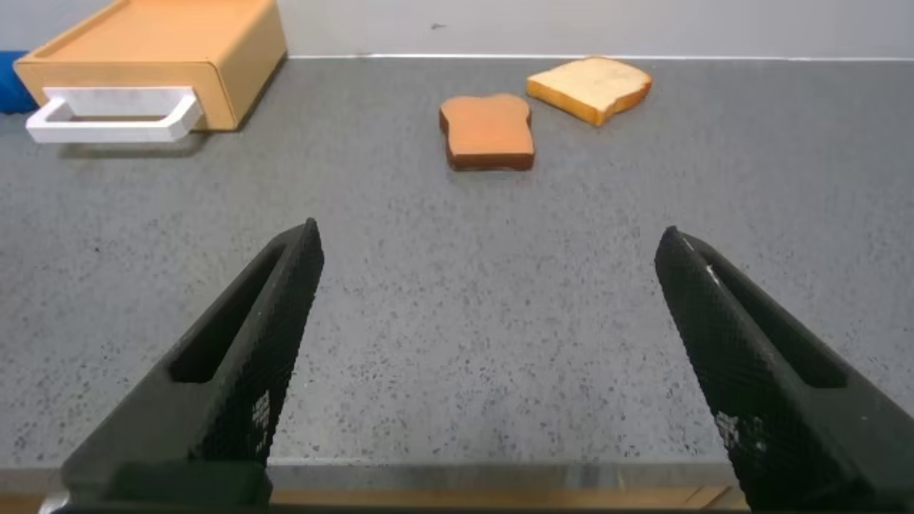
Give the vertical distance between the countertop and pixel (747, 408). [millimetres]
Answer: 178 mm
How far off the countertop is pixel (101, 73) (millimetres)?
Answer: 69 mm
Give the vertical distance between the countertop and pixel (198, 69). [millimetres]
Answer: 71 mm
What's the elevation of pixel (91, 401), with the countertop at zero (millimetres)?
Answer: 0 mm
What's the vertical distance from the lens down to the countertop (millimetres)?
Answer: 257 mm
